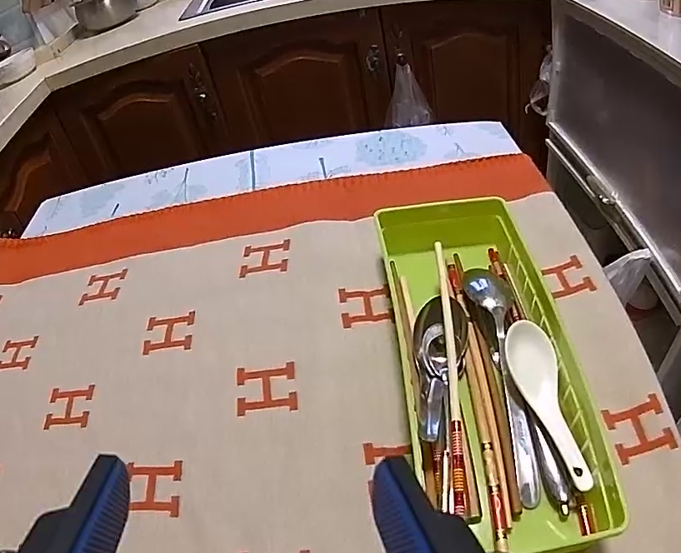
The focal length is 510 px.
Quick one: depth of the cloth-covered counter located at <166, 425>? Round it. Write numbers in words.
Fourteen inches
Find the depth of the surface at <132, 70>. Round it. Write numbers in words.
Thirty-seven inches
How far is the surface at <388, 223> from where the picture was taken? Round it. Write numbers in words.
Seventeen inches
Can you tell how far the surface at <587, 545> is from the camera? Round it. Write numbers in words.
Nine inches
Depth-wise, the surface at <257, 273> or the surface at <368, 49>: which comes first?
The surface at <257, 273>
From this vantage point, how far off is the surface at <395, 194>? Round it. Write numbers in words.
Twenty-one inches
